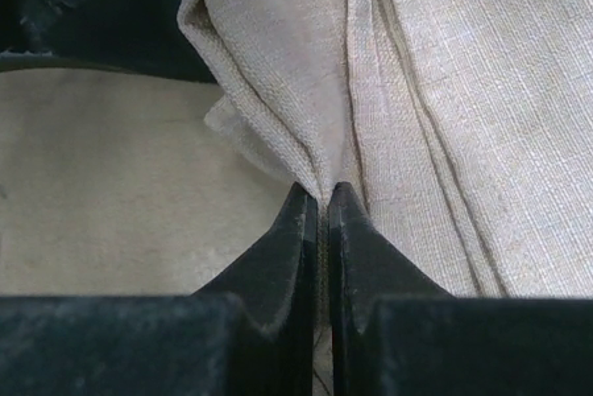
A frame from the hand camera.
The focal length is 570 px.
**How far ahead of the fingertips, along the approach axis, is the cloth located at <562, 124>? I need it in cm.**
1.9cm

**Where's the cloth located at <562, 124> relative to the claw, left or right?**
right

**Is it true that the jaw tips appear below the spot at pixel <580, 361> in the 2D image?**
no

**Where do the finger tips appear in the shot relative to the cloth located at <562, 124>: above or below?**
below

